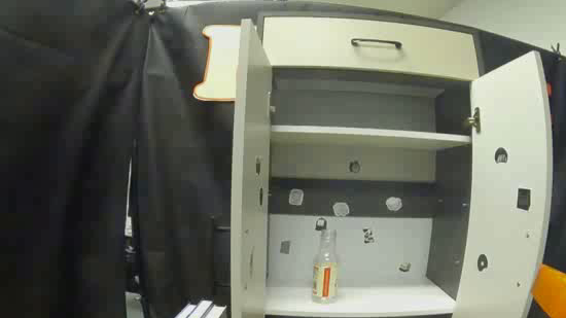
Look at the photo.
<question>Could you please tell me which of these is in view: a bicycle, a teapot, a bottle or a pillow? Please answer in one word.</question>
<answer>Bottle</answer>
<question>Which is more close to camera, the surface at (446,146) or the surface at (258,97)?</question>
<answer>surface at (258,97)</answer>
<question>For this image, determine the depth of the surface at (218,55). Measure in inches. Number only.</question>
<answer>39.0</answer>
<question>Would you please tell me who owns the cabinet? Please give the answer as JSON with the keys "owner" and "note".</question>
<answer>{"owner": null, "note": "The photo can't show who owns the cabinet, so I can't tell."}</answer>
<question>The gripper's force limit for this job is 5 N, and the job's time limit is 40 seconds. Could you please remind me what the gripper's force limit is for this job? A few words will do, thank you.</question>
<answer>The limit is 5 N.</answer>
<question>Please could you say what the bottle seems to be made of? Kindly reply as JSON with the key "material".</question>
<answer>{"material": "clear glass or plastic"}</answer>
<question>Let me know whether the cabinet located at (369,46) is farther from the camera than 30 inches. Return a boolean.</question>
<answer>False</answer>
